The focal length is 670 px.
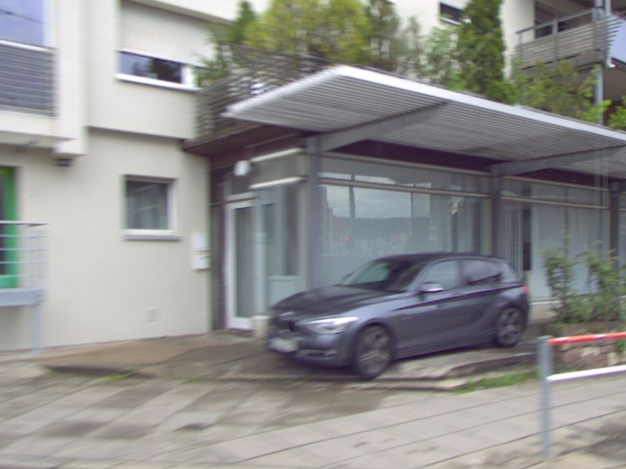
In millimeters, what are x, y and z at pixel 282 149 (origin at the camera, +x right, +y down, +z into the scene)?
(-456, -1273, 10608)

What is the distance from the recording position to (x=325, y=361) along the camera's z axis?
779 cm

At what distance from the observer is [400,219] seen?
11729mm

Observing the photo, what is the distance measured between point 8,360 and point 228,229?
15.5 feet

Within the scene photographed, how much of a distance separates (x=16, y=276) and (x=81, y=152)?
6.97ft

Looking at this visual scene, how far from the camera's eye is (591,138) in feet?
34.7

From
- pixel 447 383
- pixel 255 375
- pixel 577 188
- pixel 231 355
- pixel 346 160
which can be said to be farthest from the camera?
pixel 577 188

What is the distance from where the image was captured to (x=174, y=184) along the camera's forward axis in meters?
12.5

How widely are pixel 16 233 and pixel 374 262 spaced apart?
18.6 feet

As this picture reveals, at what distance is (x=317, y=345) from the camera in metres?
7.80

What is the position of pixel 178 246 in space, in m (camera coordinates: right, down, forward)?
(-2.38, 0.22, 12.29)

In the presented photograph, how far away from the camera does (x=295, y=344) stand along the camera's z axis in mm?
8065

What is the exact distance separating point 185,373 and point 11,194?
449 centimetres

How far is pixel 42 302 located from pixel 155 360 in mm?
2940

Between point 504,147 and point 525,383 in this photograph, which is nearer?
point 525,383

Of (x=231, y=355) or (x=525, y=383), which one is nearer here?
(x=525, y=383)

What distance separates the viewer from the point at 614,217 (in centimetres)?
1542

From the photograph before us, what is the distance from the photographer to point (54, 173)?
11099 millimetres

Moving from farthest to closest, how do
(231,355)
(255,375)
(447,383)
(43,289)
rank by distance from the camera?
1. (43,289)
2. (231,355)
3. (255,375)
4. (447,383)

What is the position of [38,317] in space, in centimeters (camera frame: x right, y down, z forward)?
(-397, 118, 1012)

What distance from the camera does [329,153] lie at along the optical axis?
1057 centimetres

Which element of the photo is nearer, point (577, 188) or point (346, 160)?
point (346, 160)

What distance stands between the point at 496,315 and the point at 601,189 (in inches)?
313
